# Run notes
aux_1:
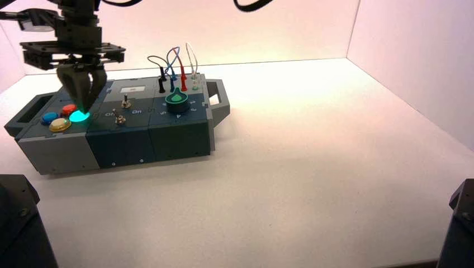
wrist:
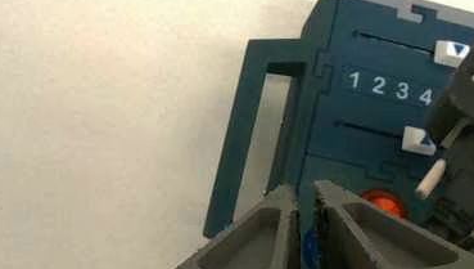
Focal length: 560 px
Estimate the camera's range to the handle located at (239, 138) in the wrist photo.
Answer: 0.321m
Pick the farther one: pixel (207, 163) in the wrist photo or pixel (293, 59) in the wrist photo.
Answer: Pixel (207, 163) in the wrist photo
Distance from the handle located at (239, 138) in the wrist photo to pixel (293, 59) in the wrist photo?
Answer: 0.057m
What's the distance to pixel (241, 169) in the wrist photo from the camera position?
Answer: 0.321m
